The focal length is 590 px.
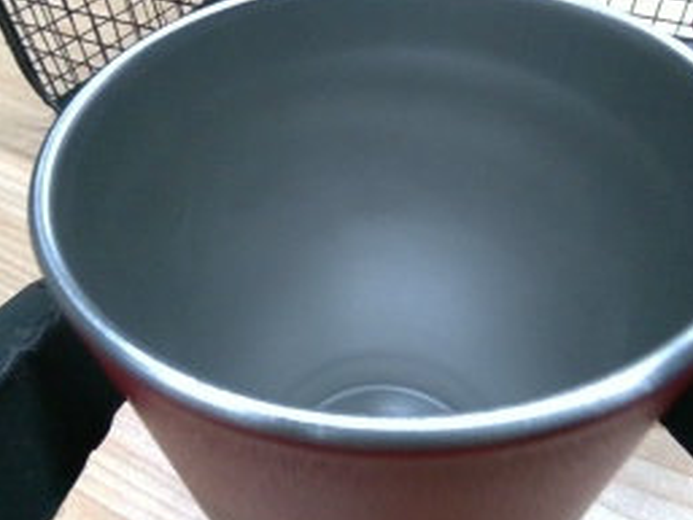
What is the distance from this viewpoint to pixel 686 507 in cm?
16.5

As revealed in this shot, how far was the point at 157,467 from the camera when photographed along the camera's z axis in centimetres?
18.0

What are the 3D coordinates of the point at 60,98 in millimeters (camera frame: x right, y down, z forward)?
(-154, -87, 309)

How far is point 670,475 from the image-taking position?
6.72 inches

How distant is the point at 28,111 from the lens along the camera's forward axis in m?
0.319

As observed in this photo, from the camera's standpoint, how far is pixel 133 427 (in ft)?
0.621

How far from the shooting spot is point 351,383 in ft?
0.455

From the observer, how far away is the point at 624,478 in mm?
170

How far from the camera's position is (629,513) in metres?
0.164
